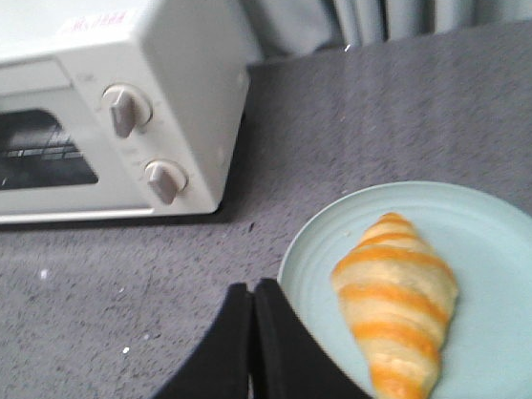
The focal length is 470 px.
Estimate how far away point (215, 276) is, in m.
0.406
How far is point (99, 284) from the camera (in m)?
0.430
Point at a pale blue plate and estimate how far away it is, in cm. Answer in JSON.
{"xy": [499, 383], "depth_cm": 29.1}
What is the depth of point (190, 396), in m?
0.068
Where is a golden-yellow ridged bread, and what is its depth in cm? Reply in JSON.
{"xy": [394, 287], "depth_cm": 30.4}
